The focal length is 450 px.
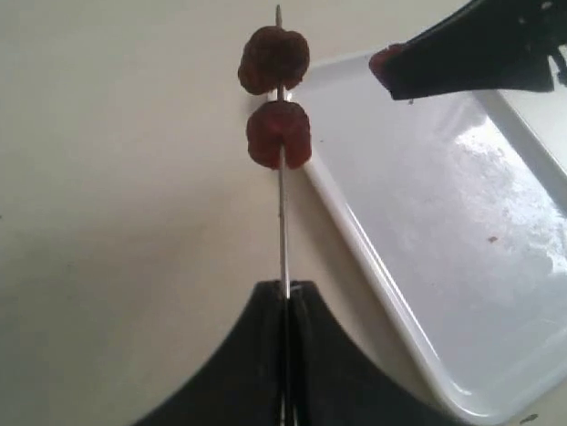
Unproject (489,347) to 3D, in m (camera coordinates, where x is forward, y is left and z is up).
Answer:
(0.275, -0.123, -0.080)

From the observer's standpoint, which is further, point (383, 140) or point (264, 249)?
point (383, 140)

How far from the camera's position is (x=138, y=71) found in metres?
0.305

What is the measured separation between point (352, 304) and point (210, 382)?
0.203m

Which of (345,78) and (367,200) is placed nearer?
(367,200)

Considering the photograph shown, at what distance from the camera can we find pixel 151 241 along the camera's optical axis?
256 mm

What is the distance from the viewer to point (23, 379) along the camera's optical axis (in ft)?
0.703

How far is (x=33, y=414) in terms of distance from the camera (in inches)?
8.24

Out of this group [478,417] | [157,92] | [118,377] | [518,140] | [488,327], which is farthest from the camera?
[518,140]

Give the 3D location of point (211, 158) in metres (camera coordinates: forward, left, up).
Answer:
(0.289, 0.046, 0.035)

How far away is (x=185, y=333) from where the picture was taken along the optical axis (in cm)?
23.9

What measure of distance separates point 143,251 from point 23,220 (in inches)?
2.58

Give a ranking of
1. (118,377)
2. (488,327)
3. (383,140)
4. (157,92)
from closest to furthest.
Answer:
(118,377) < (488,327) < (157,92) < (383,140)

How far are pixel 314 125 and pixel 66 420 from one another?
22.5cm

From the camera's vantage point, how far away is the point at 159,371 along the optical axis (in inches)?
9.01

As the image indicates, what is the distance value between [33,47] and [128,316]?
0.193 metres

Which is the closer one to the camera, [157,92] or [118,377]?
[118,377]

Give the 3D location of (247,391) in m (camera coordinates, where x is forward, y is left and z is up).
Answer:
(0.070, 0.006, -0.027)

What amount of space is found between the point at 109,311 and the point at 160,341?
3.1cm

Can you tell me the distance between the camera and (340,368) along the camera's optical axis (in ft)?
0.252

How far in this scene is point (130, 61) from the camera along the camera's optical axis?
30.7 centimetres

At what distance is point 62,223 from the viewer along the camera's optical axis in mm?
249

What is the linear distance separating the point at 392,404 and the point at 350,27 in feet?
1.182
